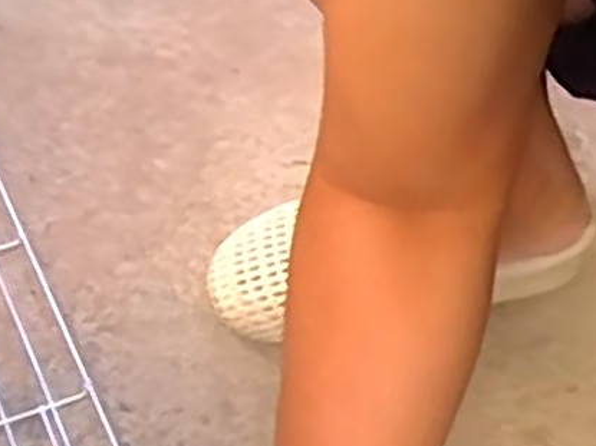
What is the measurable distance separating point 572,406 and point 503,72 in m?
0.338

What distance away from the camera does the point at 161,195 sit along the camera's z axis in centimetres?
69.1

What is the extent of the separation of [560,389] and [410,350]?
274 millimetres

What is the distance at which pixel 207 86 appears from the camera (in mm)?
770

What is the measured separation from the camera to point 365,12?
1.005ft

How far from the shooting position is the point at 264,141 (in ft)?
2.396

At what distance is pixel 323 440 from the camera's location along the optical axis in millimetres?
360

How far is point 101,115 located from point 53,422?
27.8cm

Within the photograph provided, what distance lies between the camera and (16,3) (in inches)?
32.49

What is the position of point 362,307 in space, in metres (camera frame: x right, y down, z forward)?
(0.024, 0.033, 0.364)

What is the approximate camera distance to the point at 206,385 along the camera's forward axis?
590 mm

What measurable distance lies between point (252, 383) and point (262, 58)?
0.311m

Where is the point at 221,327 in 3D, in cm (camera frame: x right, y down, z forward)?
(-5.1, 7.0, 61.9)

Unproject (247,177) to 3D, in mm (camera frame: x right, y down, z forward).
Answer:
(-39, -33, 703)

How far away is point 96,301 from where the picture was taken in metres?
0.620

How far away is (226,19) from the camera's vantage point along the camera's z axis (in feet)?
2.741
